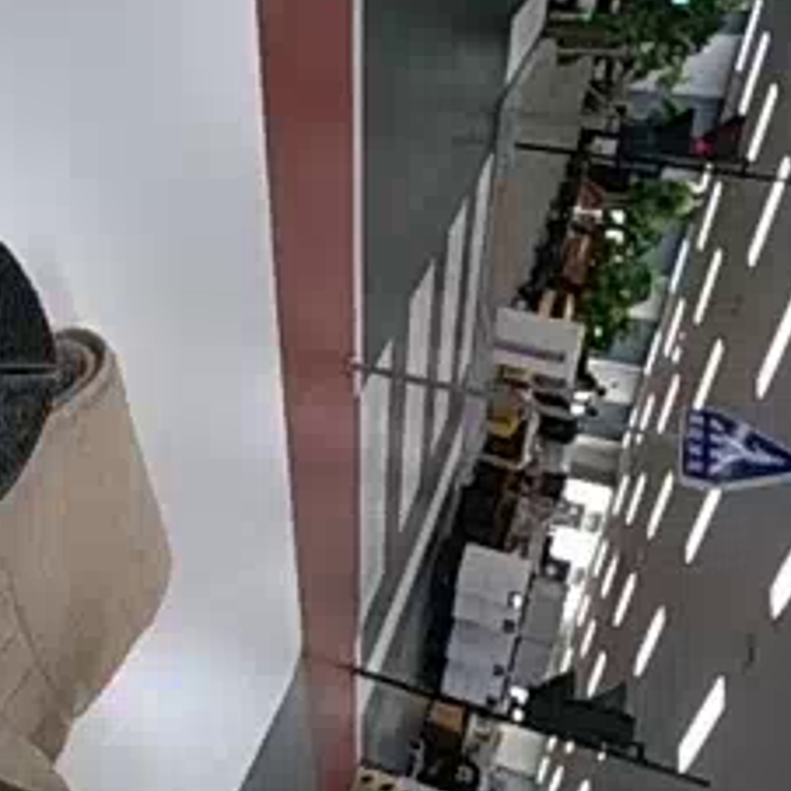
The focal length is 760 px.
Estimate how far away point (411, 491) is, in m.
6.201
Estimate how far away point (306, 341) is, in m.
3.341
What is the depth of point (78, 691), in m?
0.386
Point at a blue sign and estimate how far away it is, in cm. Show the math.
Pixel: (733, 456)
Opposite edges: (684, 449), (789, 449)
Apparent size = 789 - 684 = 105 px
True size ≈ 41.1 cm
Depth = focal length · true size / apparent size = 760 · 41.1 / 105 = 297.5 cm
